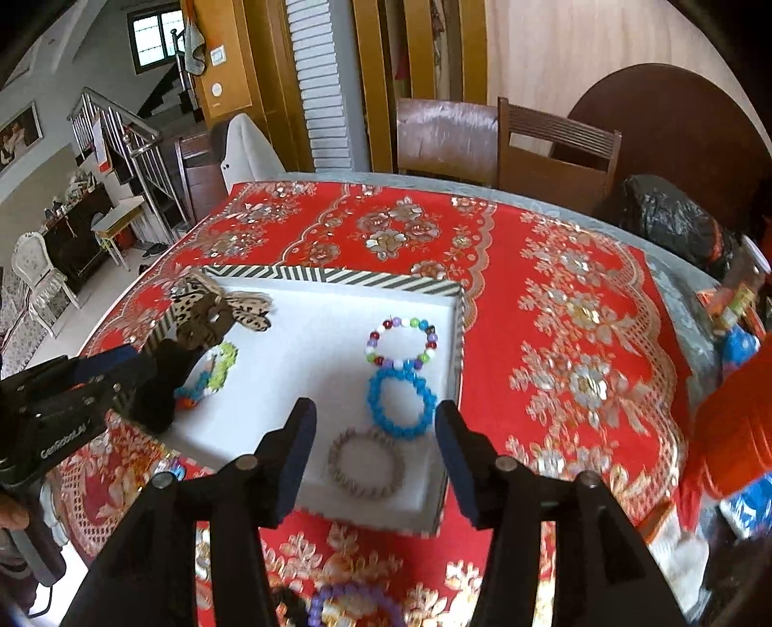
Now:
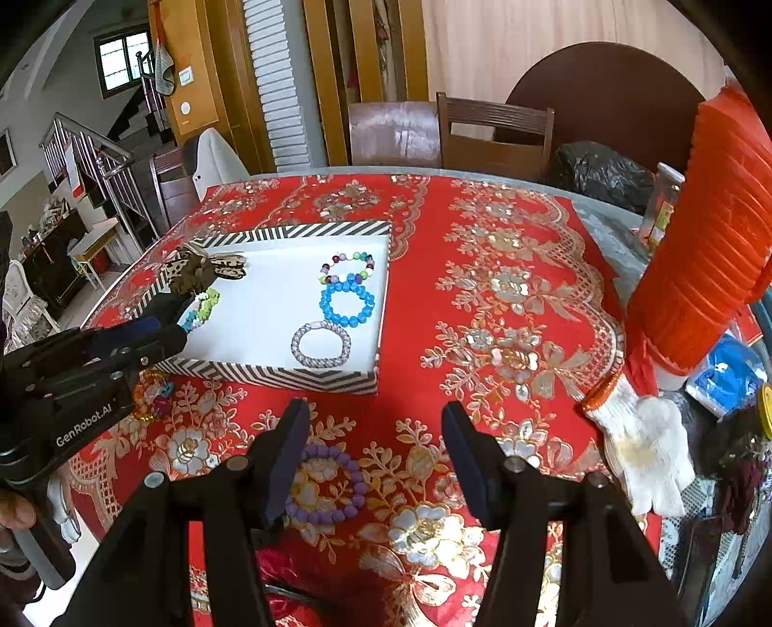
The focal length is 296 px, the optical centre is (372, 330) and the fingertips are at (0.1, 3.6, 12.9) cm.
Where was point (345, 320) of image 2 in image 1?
[398, 430]
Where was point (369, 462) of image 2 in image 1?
[412, 603]
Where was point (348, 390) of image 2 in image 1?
[399, 532]
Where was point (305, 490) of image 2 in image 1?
[341, 622]
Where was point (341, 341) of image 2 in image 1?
[392, 461]
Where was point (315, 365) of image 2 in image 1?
[359, 494]
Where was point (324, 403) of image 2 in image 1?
[367, 538]
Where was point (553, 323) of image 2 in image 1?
[625, 439]
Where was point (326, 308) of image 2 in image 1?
[375, 406]
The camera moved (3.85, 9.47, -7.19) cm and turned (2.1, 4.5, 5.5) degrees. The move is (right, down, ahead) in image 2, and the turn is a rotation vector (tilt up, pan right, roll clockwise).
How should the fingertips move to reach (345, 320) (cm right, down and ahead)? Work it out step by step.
Match in image 1: (398, 430)
Lens distortion: small
Without the rotation = (398, 430) rotated by (-2.1, -4.5, -5.5) degrees = (385, 440)
Disparity in y = 440 − 320 = 120 px
Pixels from centre = 440 − 330 = 110 px
Depth = (focal length × move down − pixels from centre × move ahead) / disparity = (296 × 9.47 − 110 × (-7.19)) / 120 = (2803.12 − (-790.9)) / 120 = 3594.02 / 120 = 30.0 cm
Right of the camera = (x − centre x) × depth / focal length = (345 − 372) × 30.0 / 296 = -2.7 cm
Down from the camera = (y − centre y) × depth / focal length = (320 − 330) × 30.0 / 296 = -1.0 cm
From the fingertips = (right, down, depth) − fingertips = (-2.7, -1.0, 30.0) − (0.1, 3.6, 12.9) = (-2.8, -4.6, 17.1) cm
Would closing now pinch that exact spot? no
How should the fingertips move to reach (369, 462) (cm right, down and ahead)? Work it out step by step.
Match in image 1: (412, 603)
Lens distortion: too large to triangulate
Depth ≈ 20.7 cm
Right of the camera ≈ -0.2 cm
Down from the camera ≈ 9.9 cm
From the fingertips = (right, down, depth) − fingertips = (-0.2, 9.9, 20.7) − (0.1, 3.6, 12.9) = (-0.3, 6.3, 7.8) cm
Would closing now pinch that exact spot? no
